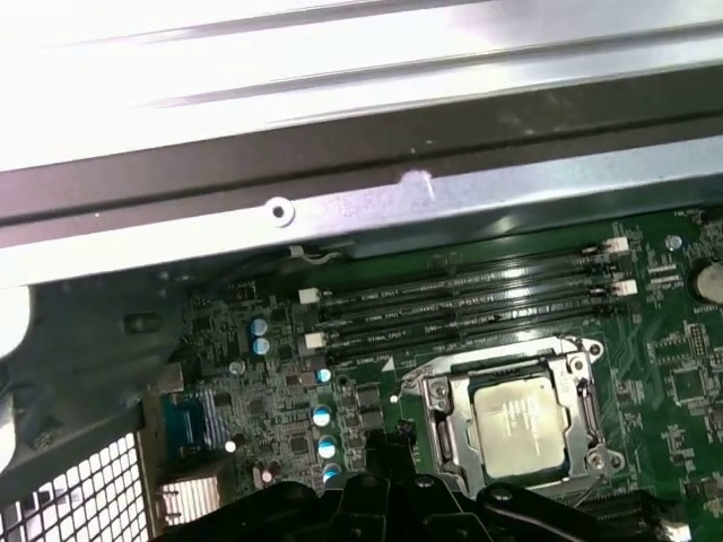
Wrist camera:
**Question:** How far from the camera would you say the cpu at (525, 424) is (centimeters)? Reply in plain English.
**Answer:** The cpu at (525, 424) is at a depth of 21.3 cm.

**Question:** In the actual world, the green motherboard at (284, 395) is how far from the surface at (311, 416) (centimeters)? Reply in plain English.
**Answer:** The vector from the green motherboard at (284, 395) to the surface at (311, 416) has a length of 1.7 cm.

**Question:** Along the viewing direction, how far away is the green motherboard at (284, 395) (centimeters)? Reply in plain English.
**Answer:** The green motherboard at (284, 395) appears at a camera distance of 21.9 cm.

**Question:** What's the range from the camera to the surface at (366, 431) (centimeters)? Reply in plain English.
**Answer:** Along the camera's viewing axis, the surface at (366, 431) is 21.4 cm out.

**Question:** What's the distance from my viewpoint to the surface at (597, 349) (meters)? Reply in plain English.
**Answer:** In this image, the depth of the surface at (597, 349) is roughly 0.225 m.

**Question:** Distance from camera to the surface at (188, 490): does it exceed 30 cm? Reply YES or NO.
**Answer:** NO

